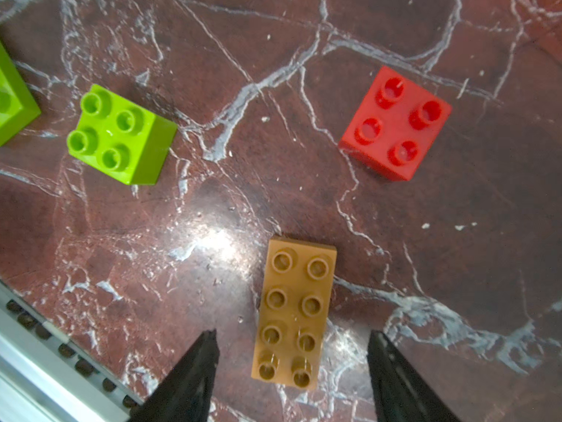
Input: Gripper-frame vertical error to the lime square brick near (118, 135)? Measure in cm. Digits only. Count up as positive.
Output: +6.3
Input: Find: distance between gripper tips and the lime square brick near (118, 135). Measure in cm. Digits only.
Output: 10.9
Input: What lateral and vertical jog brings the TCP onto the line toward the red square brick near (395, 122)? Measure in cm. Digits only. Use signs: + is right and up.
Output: [+4.1, +7.0]
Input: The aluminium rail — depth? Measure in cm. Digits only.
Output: 14.3
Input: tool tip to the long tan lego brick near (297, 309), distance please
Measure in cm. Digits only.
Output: 2.0
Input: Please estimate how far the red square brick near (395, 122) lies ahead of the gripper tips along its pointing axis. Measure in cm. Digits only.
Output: 3.9
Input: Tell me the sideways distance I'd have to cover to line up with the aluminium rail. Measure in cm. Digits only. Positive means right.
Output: -15.8
